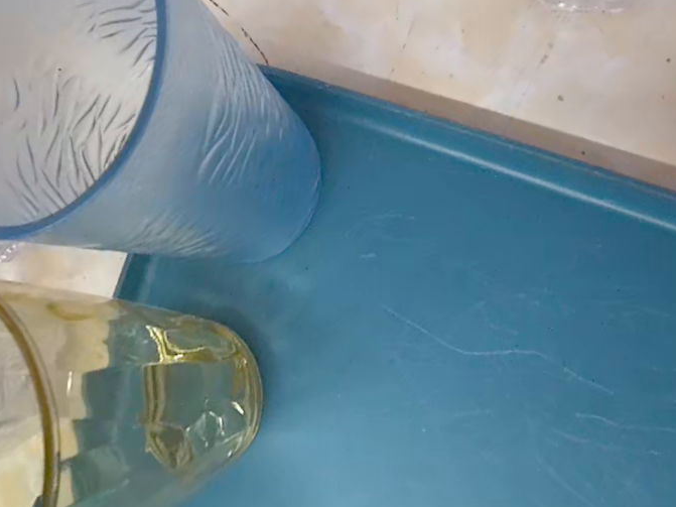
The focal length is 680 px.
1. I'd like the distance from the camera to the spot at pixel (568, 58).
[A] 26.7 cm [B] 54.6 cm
[A]
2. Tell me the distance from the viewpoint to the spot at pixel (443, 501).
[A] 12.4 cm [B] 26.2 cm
[B]
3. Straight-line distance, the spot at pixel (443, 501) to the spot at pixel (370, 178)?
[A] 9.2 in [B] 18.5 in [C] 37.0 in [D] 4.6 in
[D]
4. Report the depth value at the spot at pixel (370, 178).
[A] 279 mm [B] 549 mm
[A]
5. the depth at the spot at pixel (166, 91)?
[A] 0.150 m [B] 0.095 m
[A]
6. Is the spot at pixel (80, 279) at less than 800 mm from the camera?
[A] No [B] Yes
[B]
